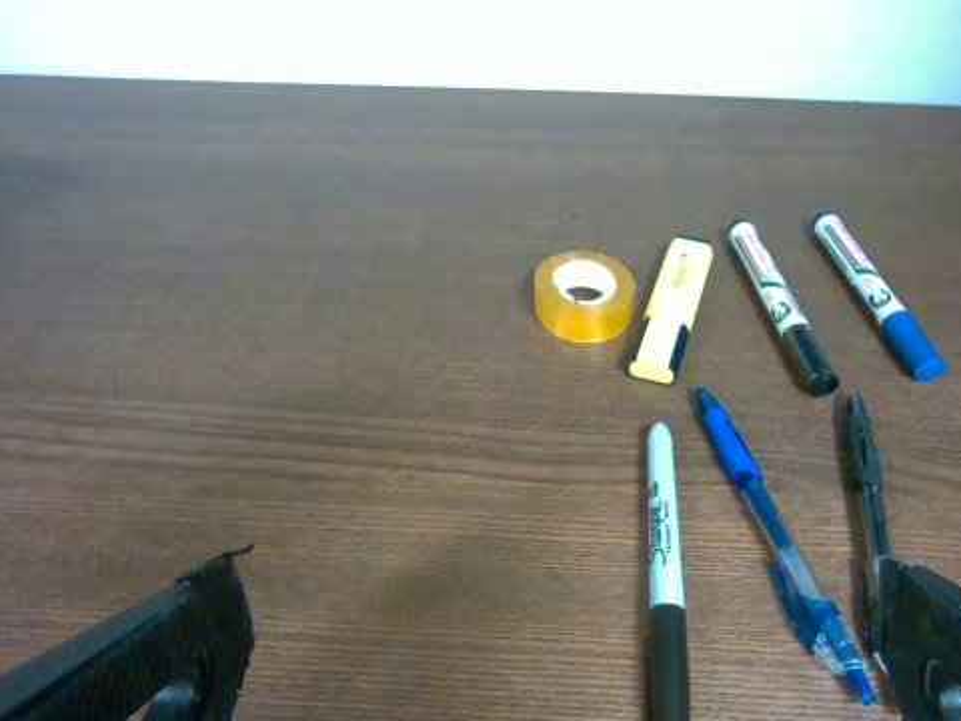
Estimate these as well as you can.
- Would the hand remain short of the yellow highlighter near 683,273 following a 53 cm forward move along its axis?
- No.
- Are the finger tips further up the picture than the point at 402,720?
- Yes.
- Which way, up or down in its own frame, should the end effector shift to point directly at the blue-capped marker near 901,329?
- Down.
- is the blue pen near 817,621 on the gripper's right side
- Yes.
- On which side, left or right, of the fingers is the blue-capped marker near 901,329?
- Right.
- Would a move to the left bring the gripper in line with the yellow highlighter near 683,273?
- No.
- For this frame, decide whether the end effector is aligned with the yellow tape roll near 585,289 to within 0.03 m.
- No.
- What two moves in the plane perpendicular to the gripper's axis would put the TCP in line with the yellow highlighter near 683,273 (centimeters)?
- Right: 6.2 cm, then down: 3.6 cm.
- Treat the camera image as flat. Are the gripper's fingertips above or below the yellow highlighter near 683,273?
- Below.
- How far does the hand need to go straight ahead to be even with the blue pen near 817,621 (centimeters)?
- 9.7 cm.
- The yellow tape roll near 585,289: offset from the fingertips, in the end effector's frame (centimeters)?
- Right: 0.7 cm, then down: 4.4 cm, then forward: 27.4 cm.
